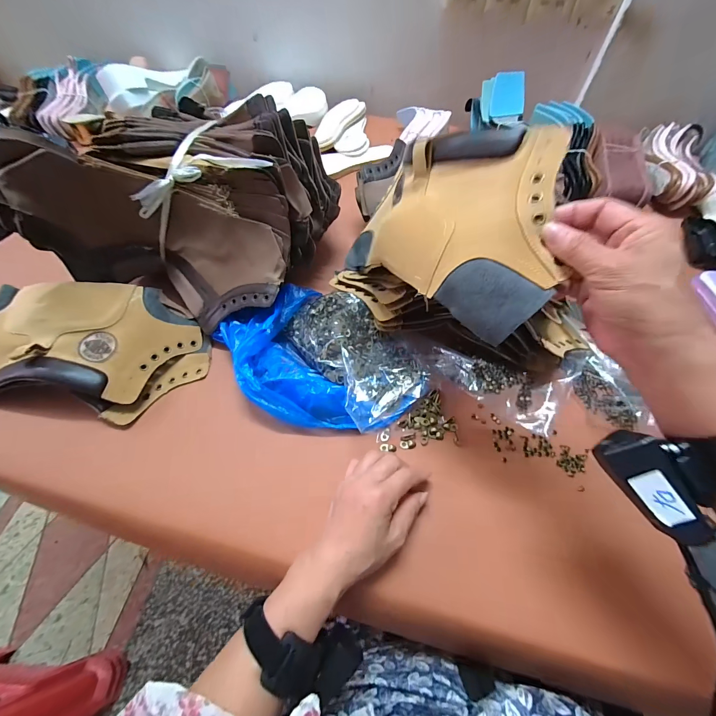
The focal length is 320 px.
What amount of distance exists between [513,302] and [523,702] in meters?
0.287

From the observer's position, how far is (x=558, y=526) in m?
0.322

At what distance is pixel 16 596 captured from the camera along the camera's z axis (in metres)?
0.996

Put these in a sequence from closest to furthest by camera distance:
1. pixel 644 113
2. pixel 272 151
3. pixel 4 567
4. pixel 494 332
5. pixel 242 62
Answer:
pixel 494 332 → pixel 272 151 → pixel 644 113 → pixel 242 62 → pixel 4 567

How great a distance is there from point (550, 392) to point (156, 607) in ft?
3.948

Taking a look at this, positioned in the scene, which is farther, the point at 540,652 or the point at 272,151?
the point at 272,151

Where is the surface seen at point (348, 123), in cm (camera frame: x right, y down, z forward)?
(-2.3, -57.2, 77.9)

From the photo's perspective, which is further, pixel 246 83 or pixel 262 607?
pixel 246 83

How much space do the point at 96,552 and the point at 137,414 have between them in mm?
1076

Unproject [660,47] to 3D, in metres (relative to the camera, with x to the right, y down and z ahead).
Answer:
(0.602, -0.617, 0.635)

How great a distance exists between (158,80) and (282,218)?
0.748 metres

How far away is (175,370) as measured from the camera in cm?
42.0

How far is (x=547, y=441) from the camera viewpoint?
0.375 m

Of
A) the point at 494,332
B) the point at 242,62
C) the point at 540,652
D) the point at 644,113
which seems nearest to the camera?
the point at 494,332

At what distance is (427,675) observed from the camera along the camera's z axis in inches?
11.92

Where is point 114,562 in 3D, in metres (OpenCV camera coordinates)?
(-0.772, 0.649, 1.015)

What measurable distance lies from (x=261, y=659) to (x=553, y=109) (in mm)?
955

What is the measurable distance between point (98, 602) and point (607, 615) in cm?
128.4

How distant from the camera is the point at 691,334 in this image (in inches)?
7.35

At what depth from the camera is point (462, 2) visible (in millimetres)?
651

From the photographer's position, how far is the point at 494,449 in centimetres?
36.9

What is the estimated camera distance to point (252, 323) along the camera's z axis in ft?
1.360
